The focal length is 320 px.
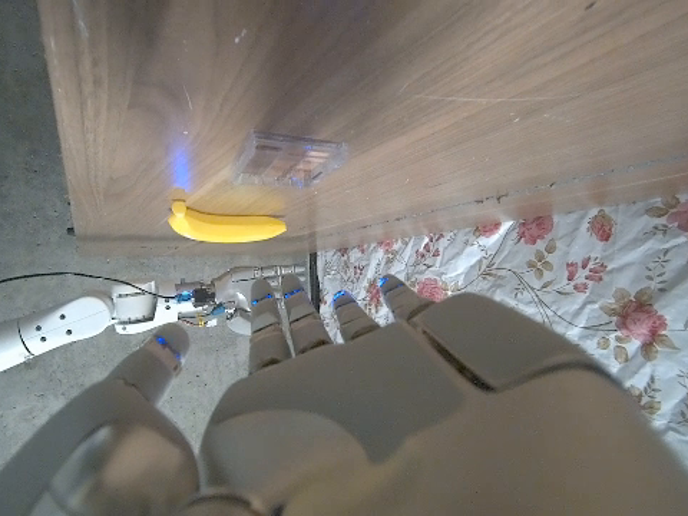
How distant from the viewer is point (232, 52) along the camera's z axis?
130mm

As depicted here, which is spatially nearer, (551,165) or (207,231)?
(551,165)

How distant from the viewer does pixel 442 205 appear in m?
0.490

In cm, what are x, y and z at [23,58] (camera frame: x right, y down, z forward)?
(-84.4, -48.5, 75.9)

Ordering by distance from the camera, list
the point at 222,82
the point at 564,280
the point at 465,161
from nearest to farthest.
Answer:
the point at 222,82 → the point at 465,161 → the point at 564,280

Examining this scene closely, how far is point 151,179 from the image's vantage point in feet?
0.895

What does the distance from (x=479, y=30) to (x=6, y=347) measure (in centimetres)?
66.4

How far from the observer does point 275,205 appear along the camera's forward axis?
40.6cm

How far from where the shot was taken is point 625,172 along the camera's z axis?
38.3 cm

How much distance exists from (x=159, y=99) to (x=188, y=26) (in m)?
0.057

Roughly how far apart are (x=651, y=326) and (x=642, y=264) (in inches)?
3.38

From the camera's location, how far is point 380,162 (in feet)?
0.920

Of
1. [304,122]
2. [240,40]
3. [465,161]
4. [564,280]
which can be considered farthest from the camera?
[564,280]

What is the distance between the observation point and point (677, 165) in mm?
371

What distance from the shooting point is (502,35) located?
141 mm

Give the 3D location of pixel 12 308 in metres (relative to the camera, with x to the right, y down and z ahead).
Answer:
(-0.878, 0.123, 0.746)

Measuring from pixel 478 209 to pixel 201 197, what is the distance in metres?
0.421

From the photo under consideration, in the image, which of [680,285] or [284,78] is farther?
[680,285]

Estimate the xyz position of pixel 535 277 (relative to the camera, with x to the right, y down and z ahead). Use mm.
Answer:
(361, 35, 666)

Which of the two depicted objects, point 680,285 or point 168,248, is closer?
point 680,285

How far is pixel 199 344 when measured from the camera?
103.2 cm

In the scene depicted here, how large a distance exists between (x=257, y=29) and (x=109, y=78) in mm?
75

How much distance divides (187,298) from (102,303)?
0.434ft
